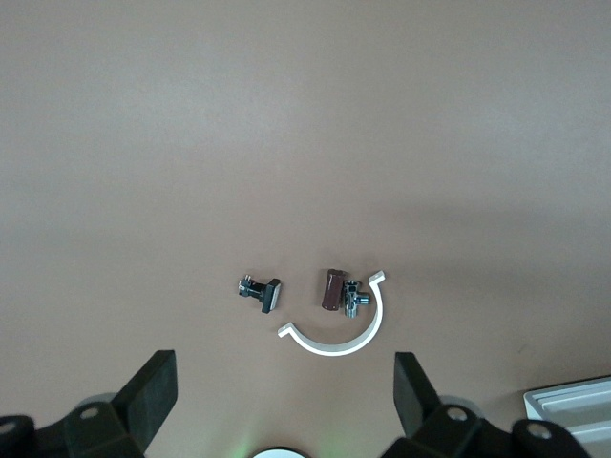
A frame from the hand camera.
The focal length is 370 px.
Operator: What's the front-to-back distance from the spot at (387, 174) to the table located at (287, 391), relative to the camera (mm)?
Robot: My estimate is 90 mm.
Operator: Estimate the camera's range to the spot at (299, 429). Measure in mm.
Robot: The depth is 670 mm.
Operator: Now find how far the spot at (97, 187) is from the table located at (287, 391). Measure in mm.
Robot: Estimated: 472 mm.
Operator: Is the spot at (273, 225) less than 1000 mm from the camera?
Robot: Yes.
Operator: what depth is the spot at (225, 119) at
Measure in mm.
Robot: Depth: 562 mm.
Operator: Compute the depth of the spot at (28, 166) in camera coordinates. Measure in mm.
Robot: I'd say 595 mm.
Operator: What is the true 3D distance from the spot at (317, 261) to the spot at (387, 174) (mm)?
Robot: Just about 176 mm.
